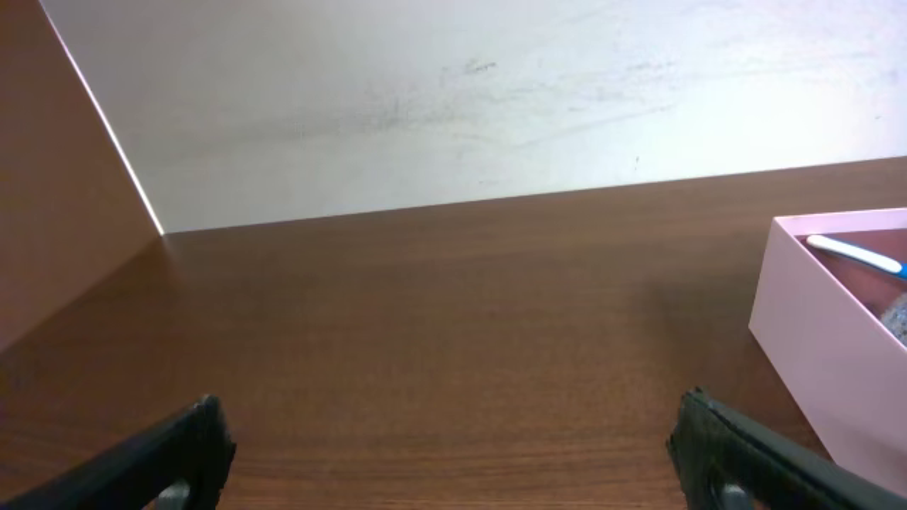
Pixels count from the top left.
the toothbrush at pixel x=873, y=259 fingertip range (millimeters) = 323
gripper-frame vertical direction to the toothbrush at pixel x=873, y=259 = down
